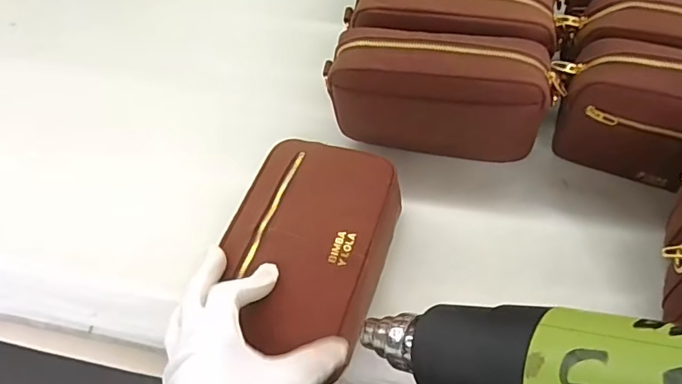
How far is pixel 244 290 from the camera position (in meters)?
0.354

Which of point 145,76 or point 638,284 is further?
point 145,76

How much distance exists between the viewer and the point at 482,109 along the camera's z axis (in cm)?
40.8

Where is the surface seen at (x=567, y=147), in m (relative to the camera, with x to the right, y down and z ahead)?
(0.209, -0.040, 0.438)

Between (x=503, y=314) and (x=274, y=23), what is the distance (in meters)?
0.615

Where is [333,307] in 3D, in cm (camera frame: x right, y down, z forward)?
(-0.4, 8.5, 36.8)

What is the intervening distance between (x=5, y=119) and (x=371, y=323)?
544mm

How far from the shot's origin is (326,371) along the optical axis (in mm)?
336

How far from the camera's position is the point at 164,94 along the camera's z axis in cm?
72.3

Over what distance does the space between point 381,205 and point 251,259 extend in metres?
0.111

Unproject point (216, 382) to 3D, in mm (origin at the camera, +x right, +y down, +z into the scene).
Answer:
(-75, 117, 314)

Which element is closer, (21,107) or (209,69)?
(21,107)

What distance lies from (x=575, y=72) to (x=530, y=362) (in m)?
0.277

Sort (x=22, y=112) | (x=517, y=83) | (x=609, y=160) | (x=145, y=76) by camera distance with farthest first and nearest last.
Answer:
(x=145, y=76), (x=22, y=112), (x=609, y=160), (x=517, y=83)

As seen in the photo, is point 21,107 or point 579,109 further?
point 21,107

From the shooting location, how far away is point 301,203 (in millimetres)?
410

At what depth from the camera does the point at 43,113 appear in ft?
2.149

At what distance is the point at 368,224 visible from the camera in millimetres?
390

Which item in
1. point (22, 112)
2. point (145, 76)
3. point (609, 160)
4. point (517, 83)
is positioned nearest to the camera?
point (517, 83)

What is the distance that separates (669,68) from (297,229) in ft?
1.026

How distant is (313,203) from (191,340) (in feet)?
0.449

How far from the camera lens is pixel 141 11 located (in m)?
0.732

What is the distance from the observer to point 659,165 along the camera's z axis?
1.354 feet
